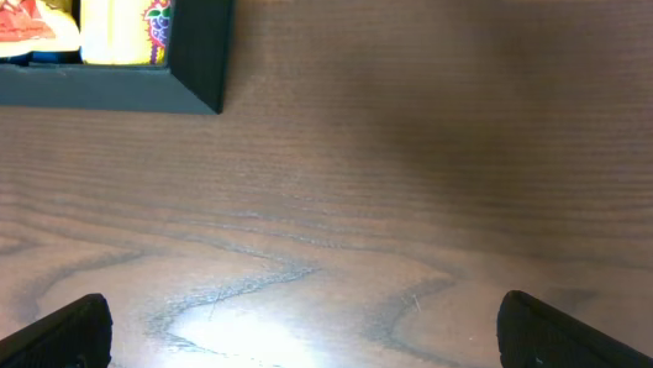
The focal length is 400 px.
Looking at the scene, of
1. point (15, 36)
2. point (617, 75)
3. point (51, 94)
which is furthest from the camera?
point (617, 75)

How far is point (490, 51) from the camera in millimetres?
262

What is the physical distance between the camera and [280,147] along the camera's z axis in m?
0.261

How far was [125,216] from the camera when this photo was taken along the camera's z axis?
0.260 metres

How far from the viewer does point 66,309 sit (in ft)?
0.264

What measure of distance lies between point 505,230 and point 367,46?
14.5cm

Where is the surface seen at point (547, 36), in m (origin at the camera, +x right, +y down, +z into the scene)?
(0.140, -0.094, 0.262)

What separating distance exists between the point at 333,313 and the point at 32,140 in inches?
9.57

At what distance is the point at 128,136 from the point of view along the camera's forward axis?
10.54 inches

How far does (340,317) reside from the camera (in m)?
0.245

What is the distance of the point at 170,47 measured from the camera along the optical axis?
189 mm

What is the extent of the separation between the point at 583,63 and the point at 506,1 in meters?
0.061

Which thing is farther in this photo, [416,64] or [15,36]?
[416,64]

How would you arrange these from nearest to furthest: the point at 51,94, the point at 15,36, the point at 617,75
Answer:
the point at 15,36 < the point at 51,94 < the point at 617,75

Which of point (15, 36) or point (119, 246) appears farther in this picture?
point (119, 246)

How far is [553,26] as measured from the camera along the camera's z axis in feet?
0.861

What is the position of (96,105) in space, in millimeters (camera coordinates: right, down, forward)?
(-154, -52, 255)

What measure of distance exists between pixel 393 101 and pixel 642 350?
0.198 m

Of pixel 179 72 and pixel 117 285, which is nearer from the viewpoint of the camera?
pixel 179 72

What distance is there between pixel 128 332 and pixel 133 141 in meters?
0.127

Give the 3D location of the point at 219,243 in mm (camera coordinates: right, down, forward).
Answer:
(-70, 39, 255)

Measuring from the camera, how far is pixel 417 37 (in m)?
0.266

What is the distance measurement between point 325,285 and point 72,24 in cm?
20.0
